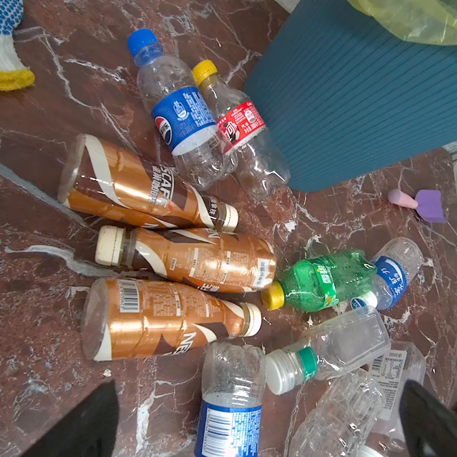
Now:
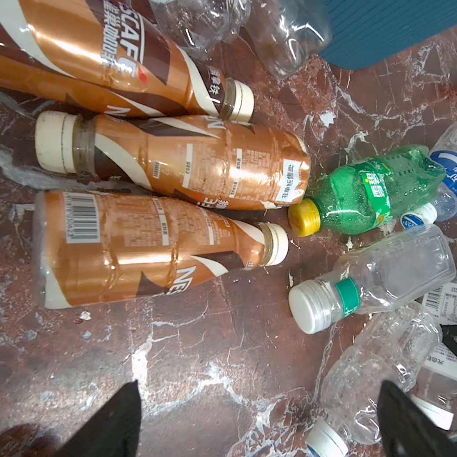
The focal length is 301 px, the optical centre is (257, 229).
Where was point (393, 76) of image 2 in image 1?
[338, 195]
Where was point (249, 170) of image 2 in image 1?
[235, 265]
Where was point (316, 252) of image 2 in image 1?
[283, 327]
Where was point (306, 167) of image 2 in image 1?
[273, 263]
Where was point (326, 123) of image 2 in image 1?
[289, 229]
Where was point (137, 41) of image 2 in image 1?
[169, 187]
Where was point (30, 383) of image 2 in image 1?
hidden
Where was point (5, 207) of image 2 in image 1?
[63, 288]
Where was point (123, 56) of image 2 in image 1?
[161, 197]
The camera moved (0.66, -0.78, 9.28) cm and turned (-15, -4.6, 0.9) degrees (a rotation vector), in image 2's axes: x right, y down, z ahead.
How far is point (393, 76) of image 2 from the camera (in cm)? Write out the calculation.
In image 1: (338, 195)
Lens distortion: small, but non-square pixels can throw off triangulation
Depth ≈ 36.3 cm
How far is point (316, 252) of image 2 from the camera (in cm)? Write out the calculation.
In image 1: (283, 327)
Lens distortion: small, but non-square pixels can throw off triangulation
Depth ≈ 29.7 cm
